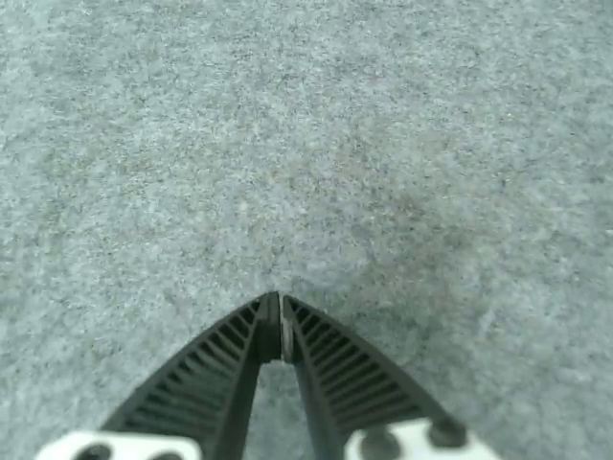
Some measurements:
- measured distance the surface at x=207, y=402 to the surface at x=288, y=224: 10.3 centimetres
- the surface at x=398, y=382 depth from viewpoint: 8.8 centimetres
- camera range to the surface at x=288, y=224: 18.0 centimetres
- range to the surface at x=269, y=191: 18.7 centimetres
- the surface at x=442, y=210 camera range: 18.5 centimetres
